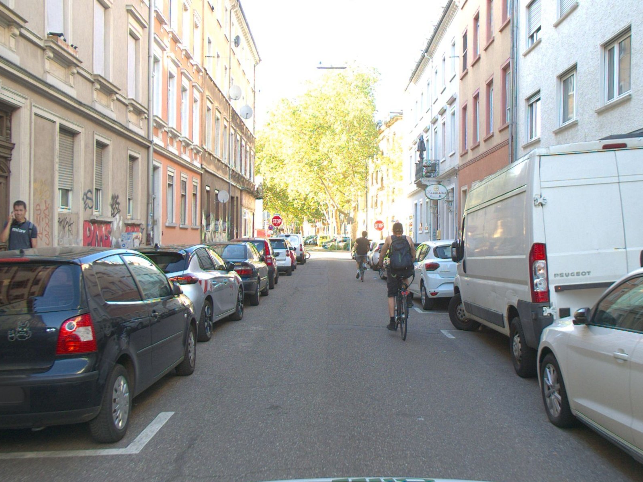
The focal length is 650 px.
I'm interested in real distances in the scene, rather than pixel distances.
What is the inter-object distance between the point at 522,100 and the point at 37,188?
14079 mm

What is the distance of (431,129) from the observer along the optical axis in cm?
3798

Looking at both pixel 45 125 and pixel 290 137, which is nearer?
pixel 45 125

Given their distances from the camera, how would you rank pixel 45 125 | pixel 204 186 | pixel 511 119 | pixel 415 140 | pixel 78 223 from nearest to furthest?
pixel 45 125
pixel 78 223
pixel 511 119
pixel 204 186
pixel 415 140

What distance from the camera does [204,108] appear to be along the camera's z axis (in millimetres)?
30143

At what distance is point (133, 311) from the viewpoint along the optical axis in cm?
553

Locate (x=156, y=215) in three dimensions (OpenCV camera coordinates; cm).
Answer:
(-574, -86, 2287)

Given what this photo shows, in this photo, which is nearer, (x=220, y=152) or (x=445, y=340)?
(x=445, y=340)

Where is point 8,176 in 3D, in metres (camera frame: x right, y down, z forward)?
(-5.84, -1.15, 12.39)

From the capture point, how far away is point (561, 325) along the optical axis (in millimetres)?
5652

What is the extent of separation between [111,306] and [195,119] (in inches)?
991

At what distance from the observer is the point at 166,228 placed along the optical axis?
2377cm

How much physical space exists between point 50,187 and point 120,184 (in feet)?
14.7

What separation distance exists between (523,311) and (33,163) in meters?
10.1

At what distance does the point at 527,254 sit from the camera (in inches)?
275

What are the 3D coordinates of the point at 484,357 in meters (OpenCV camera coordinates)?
(2.23, 1.53, 8.83)

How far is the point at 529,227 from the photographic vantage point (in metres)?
6.95

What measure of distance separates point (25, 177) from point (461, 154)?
801 inches

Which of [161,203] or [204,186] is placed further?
[204,186]

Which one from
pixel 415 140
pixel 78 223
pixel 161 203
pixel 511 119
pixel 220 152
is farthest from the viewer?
pixel 415 140

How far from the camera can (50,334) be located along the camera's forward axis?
183 inches

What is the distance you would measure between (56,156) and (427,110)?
1141 inches

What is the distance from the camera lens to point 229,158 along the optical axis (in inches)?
1499
